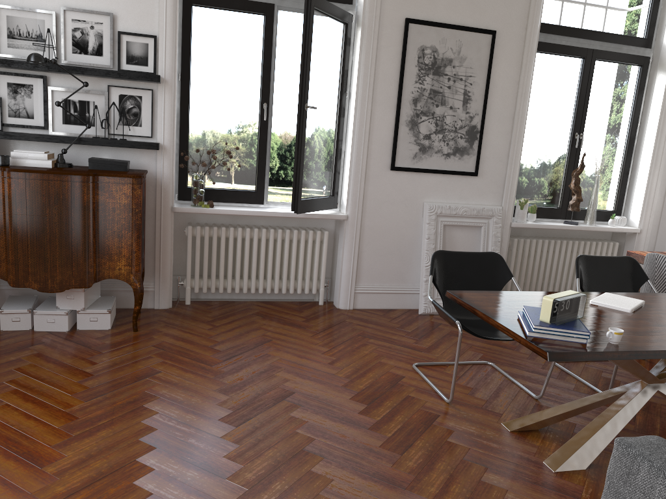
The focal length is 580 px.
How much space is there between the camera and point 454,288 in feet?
13.2

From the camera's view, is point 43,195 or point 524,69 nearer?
point 43,195

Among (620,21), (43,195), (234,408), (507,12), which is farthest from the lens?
(620,21)

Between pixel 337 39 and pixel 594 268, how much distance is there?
9.41 ft

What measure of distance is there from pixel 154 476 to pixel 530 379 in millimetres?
2703

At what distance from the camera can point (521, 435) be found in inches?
130

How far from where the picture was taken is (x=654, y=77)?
19.7 feet

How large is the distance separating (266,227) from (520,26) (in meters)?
3.01

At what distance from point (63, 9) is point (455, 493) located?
170 inches

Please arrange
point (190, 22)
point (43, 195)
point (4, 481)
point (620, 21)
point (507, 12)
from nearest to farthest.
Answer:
point (4, 481), point (43, 195), point (190, 22), point (507, 12), point (620, 21)

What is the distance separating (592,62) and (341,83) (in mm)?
2683

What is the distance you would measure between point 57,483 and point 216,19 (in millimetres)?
3882

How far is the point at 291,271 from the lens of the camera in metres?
5.43

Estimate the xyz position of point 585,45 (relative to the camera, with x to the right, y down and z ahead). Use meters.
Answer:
(2.55, -2.19, 5.83)

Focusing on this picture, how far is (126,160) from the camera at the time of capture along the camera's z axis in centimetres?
455

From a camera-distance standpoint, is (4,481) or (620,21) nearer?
(4,481)

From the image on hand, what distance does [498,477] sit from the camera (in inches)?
112

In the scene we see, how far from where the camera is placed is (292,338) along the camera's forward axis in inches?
180

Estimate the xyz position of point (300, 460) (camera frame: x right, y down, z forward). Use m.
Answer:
(-0.16, 0.99, 2.87)

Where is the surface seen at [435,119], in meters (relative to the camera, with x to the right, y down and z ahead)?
(0.94, -1.31, 5.31)

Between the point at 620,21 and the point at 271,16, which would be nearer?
the point at 271,16

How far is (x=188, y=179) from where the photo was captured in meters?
5.16

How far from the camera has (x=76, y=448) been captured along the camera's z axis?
281cm
